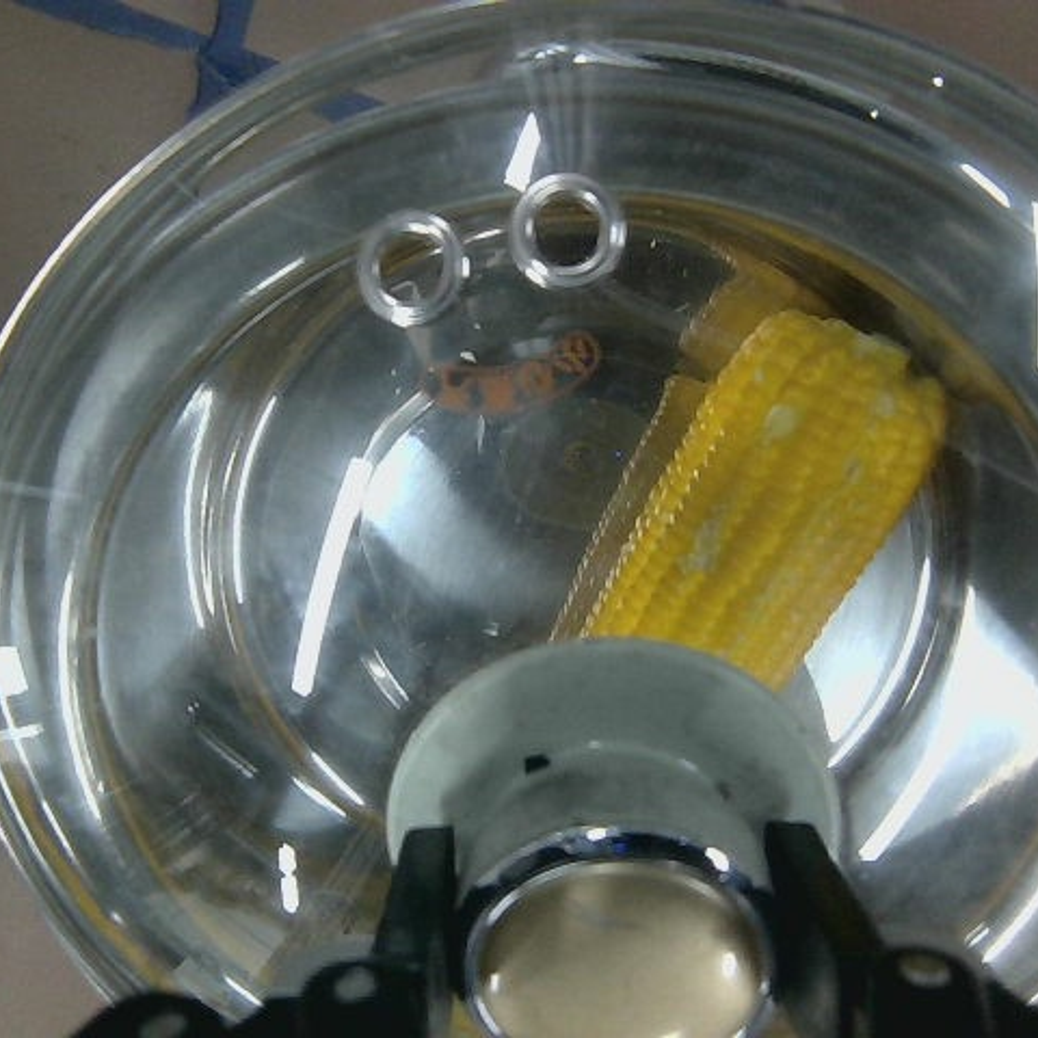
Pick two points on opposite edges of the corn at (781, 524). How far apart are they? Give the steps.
Real size ≈ 5.1 cm
Edges: (670, 456), (860, 572)
Apparent size = sqrt((860 - 670)^2 + (572 - 456)^2) = 223 px
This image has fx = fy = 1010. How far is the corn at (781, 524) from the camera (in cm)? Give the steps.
Depth = focal length * real size / apparent size = 1010 * 5.1 / 223 = 23.1 cm
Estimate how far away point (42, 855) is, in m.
0.20
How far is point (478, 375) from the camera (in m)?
0.27
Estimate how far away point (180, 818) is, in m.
0.23
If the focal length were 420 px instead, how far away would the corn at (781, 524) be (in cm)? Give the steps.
Depth = focal length * real size / apparent size = 420 * 5.1 / 223 = 9.6 cm
